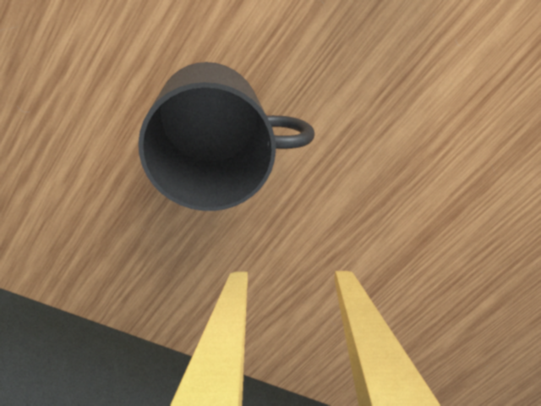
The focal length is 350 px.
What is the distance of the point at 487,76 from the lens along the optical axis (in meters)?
0.331

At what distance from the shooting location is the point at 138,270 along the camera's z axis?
1.243ft

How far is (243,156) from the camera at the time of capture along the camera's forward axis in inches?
12.23

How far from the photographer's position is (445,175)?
0.378m

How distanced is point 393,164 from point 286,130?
120 mm

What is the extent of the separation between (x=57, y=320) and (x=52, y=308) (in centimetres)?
2.6

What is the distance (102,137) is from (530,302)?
593 mm

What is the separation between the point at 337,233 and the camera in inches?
15.54

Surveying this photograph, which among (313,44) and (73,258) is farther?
(73,258)

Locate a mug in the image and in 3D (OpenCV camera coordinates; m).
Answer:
[212,139], at (-0.052, -0.058, 0.317)

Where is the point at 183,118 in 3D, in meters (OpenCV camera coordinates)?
(-0.076, -0.073, 0.305)

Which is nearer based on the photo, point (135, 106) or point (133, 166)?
point (135, 106)

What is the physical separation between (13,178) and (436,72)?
15.51 inches

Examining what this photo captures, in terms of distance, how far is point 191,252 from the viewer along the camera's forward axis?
378 mm

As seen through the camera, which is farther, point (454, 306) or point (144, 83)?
point (454, 306)

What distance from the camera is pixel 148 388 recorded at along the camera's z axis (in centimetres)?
63.0

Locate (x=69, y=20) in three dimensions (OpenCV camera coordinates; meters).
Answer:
(-0.150, -0.136, 0.262)

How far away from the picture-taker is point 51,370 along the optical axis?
0.550 meters
